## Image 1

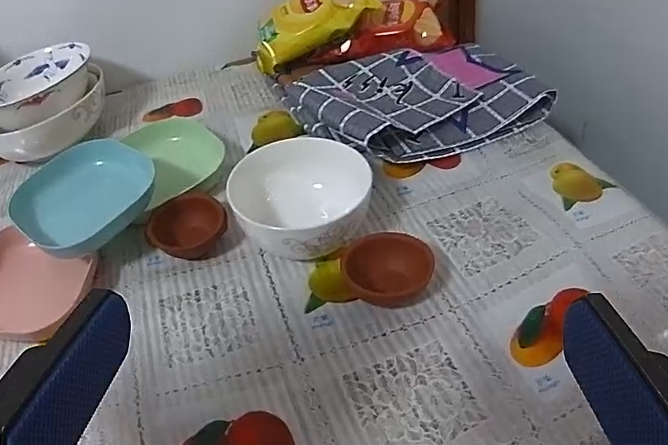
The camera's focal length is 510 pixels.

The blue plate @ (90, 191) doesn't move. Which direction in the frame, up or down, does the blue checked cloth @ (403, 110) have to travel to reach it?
down

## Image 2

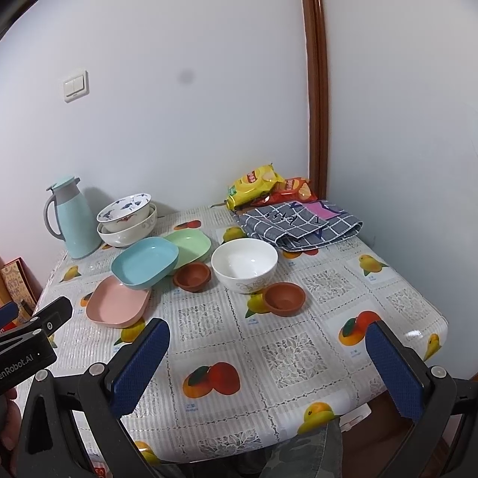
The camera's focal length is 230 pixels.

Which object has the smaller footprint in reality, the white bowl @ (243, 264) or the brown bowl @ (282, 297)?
brown bowl

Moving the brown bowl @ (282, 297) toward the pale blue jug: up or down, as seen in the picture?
up

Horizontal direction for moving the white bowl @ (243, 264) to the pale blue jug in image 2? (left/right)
left

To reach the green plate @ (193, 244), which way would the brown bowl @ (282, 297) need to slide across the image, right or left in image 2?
left

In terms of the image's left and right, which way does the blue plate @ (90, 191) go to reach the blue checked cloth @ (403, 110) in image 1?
right

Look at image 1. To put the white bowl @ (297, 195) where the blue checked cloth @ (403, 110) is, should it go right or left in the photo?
right

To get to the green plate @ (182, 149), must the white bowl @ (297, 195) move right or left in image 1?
left

